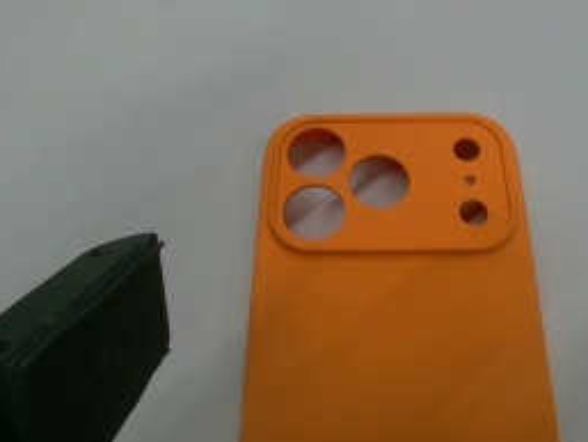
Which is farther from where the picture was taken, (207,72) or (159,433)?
(207,72)

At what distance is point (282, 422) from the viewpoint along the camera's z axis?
120 millimetres

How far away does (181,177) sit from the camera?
165mm

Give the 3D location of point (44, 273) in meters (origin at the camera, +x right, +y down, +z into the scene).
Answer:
(-0.074, 0.016, 0.157)

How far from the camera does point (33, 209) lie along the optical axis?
0.167m

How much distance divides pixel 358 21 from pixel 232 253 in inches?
3.90

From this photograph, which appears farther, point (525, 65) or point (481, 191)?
point (525, 65)

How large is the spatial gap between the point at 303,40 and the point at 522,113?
0.083 meters

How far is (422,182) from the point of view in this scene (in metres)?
0.139

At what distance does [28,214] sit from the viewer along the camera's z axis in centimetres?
16.7

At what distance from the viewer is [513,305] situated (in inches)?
4.82

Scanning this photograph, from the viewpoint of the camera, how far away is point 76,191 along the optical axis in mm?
168

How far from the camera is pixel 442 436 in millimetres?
113

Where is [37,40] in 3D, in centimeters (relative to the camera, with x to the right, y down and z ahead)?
(-9.6, -6.8, 19.8)

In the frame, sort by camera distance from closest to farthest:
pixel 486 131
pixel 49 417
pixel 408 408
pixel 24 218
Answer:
pixel 49 417, pixel 408 408, pixel 486 131, pixel 24 218

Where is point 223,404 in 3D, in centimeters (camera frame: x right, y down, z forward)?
(-1.8, 4.9, 13.5)

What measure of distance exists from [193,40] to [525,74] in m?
0.121

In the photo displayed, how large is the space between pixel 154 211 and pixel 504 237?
105 mm

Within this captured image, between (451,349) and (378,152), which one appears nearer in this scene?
(451,349)

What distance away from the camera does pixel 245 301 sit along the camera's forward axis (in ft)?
0.477

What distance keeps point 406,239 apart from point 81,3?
0.161m

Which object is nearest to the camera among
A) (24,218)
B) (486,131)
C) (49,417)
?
(49,417)

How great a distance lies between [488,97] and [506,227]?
5.6 centimetres
